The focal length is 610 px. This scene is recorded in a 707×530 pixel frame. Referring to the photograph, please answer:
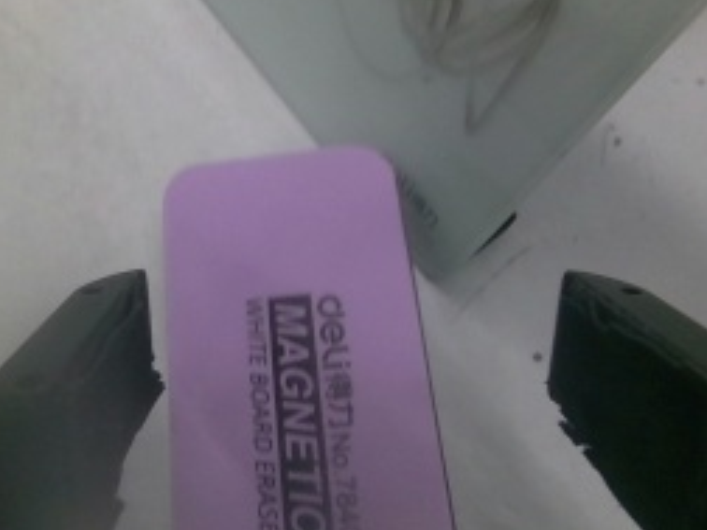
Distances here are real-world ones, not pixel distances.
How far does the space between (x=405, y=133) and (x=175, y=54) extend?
0.079 metres

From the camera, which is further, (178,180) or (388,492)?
(178,180)

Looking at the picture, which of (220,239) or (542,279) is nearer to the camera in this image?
(220,239)

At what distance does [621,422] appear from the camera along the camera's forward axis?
0.085m

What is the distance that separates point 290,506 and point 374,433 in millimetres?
20

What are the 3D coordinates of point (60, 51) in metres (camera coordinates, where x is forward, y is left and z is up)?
(0.172, 0.086, 0.063)

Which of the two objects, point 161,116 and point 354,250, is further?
point 161,116

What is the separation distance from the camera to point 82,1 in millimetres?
179

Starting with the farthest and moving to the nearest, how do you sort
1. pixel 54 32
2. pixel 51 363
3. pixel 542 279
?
pixel 54 32 > pixel 542 279 > pixel 51 363

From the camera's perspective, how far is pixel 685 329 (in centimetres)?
8.1

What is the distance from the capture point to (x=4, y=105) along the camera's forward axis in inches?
6.51

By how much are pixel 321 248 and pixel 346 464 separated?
0.042 meters

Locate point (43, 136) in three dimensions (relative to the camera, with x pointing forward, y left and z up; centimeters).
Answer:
(16.2, 8.6, 3.6)

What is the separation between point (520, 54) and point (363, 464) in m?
0.078

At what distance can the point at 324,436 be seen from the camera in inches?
4.39

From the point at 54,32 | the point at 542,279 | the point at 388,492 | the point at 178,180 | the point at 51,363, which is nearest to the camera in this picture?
the point at 51,363

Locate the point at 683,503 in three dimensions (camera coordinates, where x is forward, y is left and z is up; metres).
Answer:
(0.075, -0.038, -0.028)

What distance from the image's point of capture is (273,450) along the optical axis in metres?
0.110

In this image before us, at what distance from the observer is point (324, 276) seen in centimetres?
12.2

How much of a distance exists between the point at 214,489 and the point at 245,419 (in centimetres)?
1.3

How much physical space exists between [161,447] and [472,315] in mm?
80

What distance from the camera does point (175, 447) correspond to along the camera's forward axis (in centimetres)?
11.0

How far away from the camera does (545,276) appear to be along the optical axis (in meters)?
0.154
